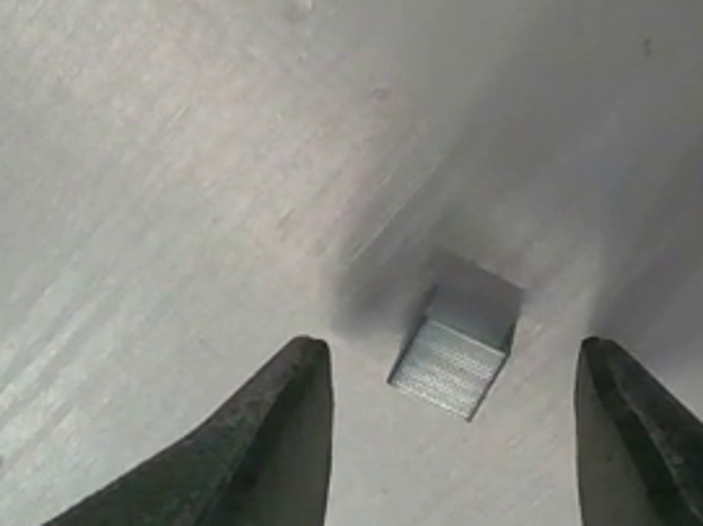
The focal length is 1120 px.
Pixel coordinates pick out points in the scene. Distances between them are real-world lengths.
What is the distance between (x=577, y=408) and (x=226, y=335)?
0.170ft

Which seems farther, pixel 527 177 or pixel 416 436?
pixel 416 436

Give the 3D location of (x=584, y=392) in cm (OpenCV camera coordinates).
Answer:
(2.8, 1.5, 13.0)

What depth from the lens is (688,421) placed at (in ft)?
0.351

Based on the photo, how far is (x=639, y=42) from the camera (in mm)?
126

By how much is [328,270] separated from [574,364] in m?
0.036

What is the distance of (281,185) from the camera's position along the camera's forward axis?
14.8cm

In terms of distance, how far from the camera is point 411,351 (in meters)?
0.149

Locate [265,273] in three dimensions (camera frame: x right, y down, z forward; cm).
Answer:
(-1.1, 0.1, 15.6)

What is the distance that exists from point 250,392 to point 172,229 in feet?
0.138

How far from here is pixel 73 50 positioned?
0.146m

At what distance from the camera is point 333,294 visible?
0.507ft

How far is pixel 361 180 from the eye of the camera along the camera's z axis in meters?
0.144

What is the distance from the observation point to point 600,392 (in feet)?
0.391

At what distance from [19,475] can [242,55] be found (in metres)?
0.086

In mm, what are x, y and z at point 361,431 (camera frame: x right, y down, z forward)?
(2, 25, 165)

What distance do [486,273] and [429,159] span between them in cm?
1.8

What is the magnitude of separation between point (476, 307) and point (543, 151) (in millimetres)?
25

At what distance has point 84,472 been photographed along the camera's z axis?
0.184m
